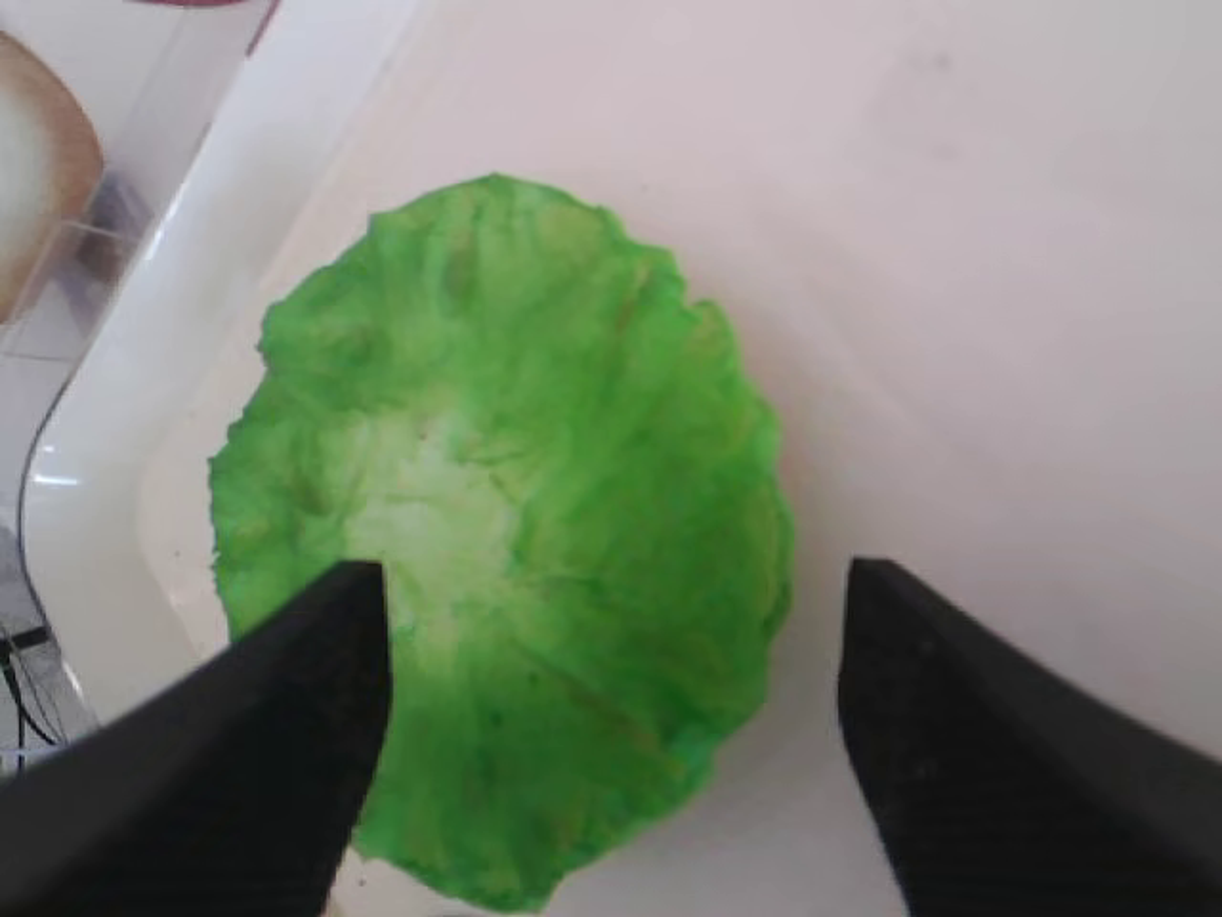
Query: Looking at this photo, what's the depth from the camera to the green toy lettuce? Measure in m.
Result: 0.154
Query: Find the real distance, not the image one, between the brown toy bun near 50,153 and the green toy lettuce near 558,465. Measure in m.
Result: 0.179
